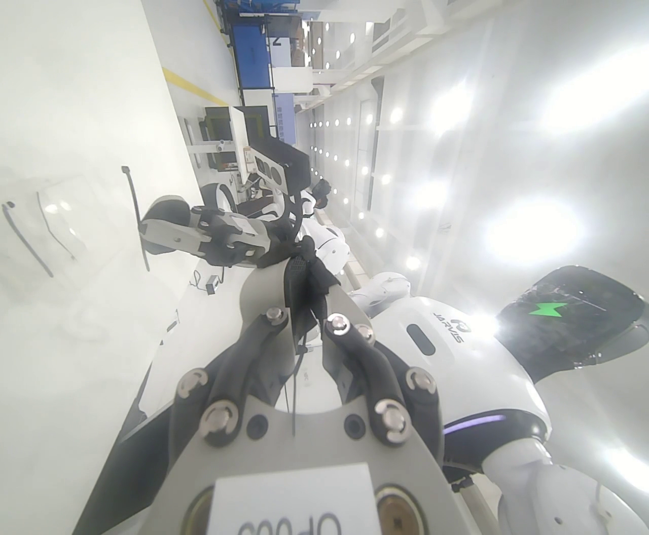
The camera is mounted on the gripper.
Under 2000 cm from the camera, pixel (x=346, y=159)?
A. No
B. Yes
B. Yes
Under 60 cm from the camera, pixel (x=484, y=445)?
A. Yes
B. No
A. Yes
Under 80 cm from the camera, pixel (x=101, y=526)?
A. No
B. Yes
B. Yes
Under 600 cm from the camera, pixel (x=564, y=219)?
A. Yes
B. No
A. Yes
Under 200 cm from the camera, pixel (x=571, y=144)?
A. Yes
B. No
B. No
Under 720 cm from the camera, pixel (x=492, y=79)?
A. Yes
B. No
A. Yes
